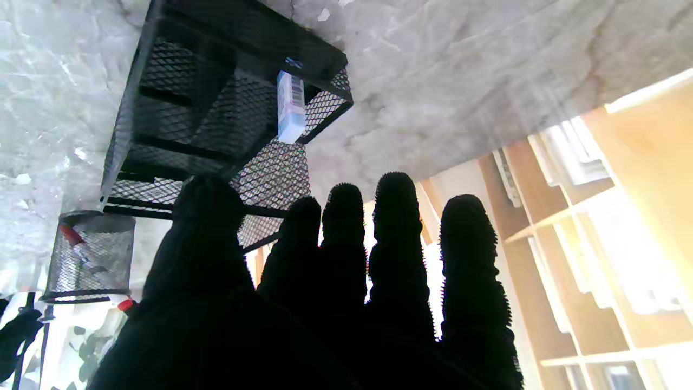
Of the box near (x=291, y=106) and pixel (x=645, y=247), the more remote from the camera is pixel (x=645, y=247).
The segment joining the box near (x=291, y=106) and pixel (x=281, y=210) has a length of 0.061 m.
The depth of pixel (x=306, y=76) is 0.154 m.
